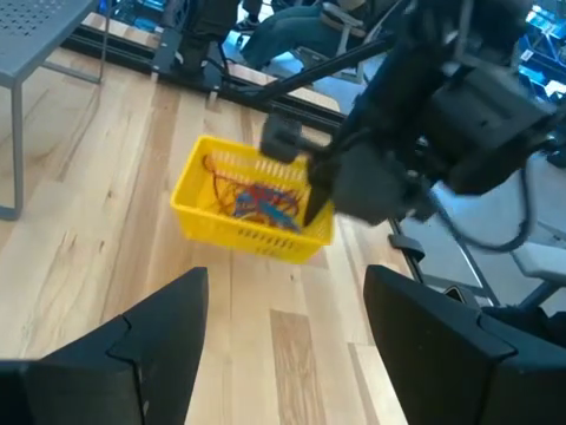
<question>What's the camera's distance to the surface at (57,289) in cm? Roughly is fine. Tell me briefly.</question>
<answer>Close to 32 centimeters.</answer>
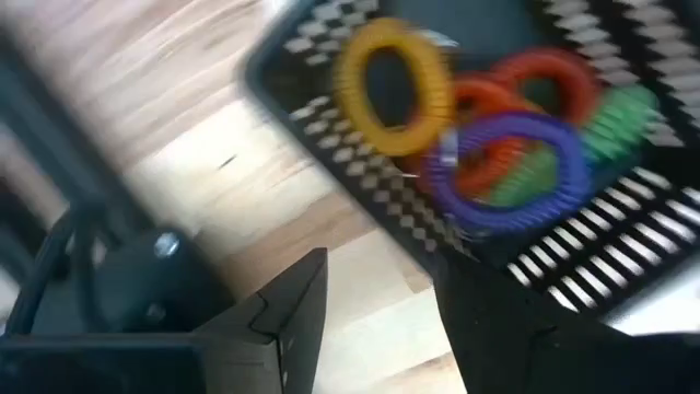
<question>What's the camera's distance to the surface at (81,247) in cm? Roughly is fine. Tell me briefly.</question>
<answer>Close to 17 centimeters.</answer>
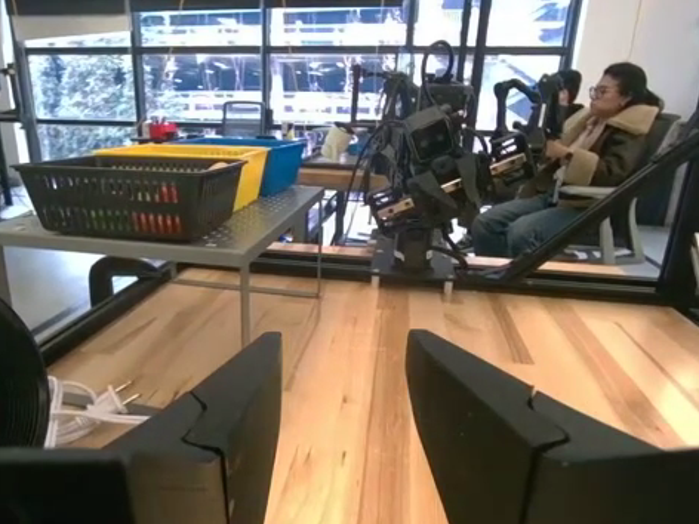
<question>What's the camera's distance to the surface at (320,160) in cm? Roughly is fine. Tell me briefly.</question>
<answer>Close to 225 centimeters.</answer>
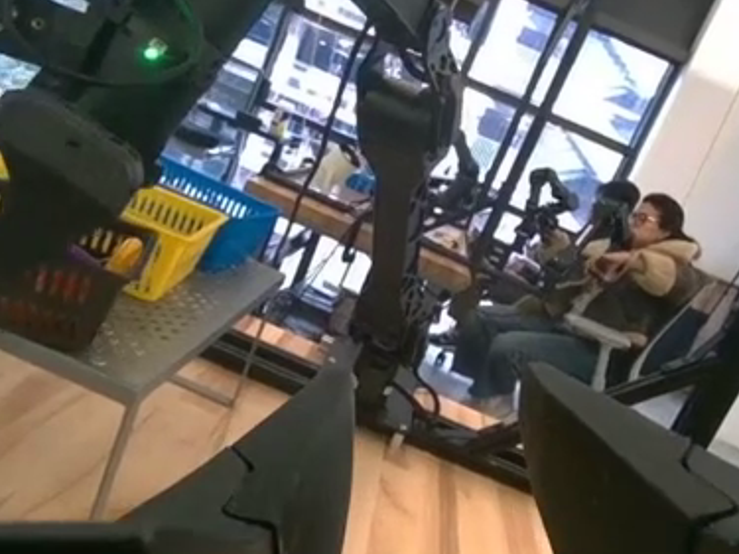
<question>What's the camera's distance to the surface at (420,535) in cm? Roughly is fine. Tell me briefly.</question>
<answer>Close to 59 centimeters.</answer>
